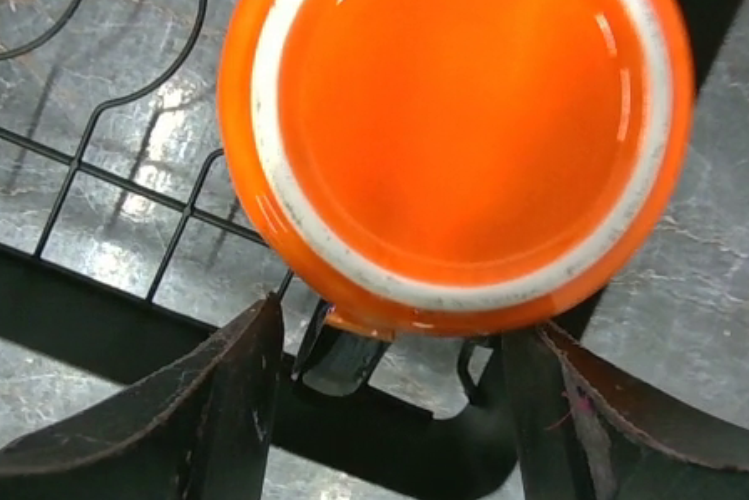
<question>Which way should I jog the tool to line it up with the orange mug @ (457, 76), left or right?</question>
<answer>Right.</answer>
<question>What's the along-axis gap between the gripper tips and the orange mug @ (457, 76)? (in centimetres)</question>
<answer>1.0 cm.</answer>
